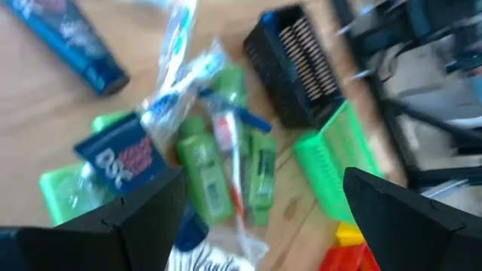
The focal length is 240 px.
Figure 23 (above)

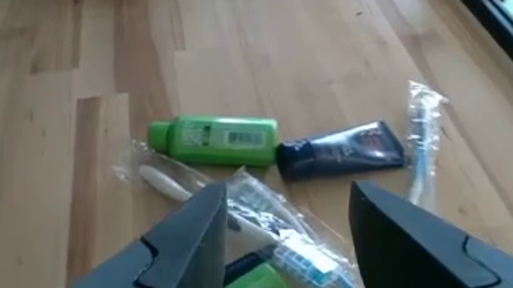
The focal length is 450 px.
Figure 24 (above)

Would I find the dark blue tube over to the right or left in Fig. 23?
Left
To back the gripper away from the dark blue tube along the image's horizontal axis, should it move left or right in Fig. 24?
Left
